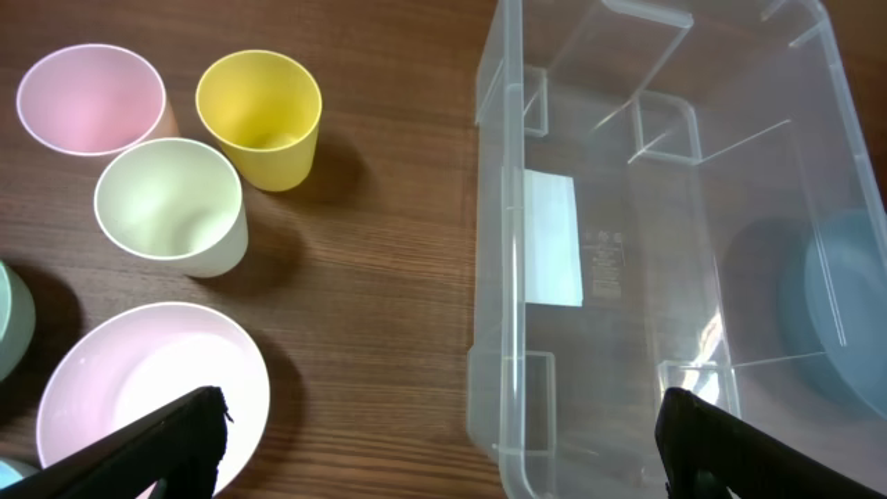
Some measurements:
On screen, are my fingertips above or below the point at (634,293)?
below
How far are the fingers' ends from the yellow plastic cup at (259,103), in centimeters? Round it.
31 centimetres
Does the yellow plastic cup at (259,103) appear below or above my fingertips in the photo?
above
